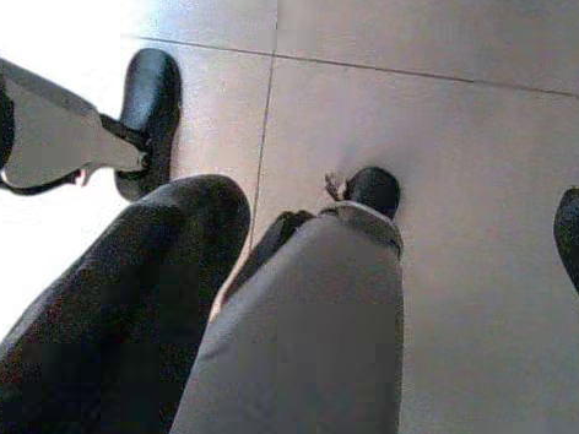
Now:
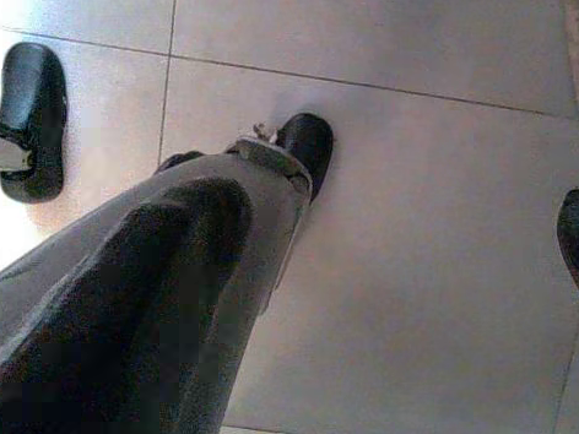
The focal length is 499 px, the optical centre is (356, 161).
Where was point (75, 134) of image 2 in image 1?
[184, 133]
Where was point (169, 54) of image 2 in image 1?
[273, 54]
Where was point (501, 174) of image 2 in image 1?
out of view
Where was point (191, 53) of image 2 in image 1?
[294, 52]
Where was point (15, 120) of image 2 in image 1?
[134, 122]
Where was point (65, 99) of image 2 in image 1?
[179, 101]
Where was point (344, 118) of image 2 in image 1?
[443, 114]
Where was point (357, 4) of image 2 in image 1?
[459, 0]
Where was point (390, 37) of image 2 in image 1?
[493, 32]
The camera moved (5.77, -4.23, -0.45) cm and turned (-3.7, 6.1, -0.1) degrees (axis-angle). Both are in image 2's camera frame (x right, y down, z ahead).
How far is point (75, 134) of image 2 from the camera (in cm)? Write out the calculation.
Same point in image 1: (184, 133)
Lens distortion: small
Corrected for the turn = (184, 133) rotated by (3.7, -6.1, 0.1) degrees = (121, 98)
Shift in x = 121 - 75 = 46 px
Pixels from centre = 121 - 356 = -235 px
Depth = (focal length * move right - pixels from centre * move ahead) / shift = (499 * 5.77 - (-235) * (-0.45)) / 46 = (2879.23 - 105.75) / 46 = 2773.48 / 46 = 60.3 cm
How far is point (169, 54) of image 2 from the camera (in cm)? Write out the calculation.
Same point in image 1: (273, 54)
Lens distortion: small
Corrected for the turn = (273, 54) rotated by (3.7, -6.1, 0.1) degrees = (216, 17)
Shift in x = 216 - 169 = 47 px
Pixels from centre = 216 - 356 = -140 px
Depth = (focal length * move right - pixels from centre * move ahead) / shift = (499 * 5.77 - (-140) * (-0.45)) / 47 = (2879.23 - 63) / 47 = 2816.23 / 47 = 59.9 cm
